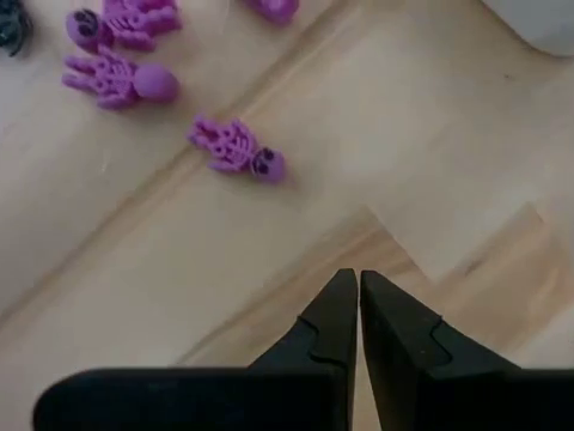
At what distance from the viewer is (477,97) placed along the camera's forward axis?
5.37 inches

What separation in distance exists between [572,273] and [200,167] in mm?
148

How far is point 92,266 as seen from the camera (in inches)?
5.81

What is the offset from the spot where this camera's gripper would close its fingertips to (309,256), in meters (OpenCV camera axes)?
(-0.012, -0.005, 0.036)

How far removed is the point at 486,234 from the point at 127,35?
144mm

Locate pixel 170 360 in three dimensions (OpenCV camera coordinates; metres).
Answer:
(-0.044, 0.055, 0.150)

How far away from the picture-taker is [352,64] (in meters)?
0.137

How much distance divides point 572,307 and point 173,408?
0.163 meters

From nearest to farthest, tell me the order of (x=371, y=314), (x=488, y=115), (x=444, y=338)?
(x=444, y=338), (x=371, y=314), (x=488, y=115)

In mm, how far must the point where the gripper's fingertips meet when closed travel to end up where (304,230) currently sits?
41

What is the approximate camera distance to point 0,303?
0.492ft

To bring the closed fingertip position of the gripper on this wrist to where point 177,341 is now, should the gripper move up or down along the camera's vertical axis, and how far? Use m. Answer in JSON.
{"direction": "down", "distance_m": 0.027}

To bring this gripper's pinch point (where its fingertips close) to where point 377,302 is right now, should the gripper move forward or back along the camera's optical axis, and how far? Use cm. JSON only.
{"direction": "back", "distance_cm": 2.6}

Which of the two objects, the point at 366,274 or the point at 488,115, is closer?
the point at 366,274

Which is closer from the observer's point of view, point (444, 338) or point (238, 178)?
point (444, 338)

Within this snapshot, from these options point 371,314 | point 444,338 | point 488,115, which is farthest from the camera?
point 488,115

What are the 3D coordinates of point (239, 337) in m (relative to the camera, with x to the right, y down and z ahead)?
(-0.017, 0.046, 0.148)

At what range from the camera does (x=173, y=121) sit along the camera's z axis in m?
0.142

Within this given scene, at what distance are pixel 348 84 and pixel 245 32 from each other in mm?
40

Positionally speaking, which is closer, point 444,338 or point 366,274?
point 444,338

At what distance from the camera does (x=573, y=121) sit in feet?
0.445

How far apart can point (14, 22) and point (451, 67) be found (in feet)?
0.494

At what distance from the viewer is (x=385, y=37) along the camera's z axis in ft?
0.446

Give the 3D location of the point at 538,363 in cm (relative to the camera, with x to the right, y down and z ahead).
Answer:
(10.0, 5.9, 14.4)

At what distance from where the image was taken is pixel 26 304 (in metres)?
0.150

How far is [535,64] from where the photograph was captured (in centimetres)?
13.5
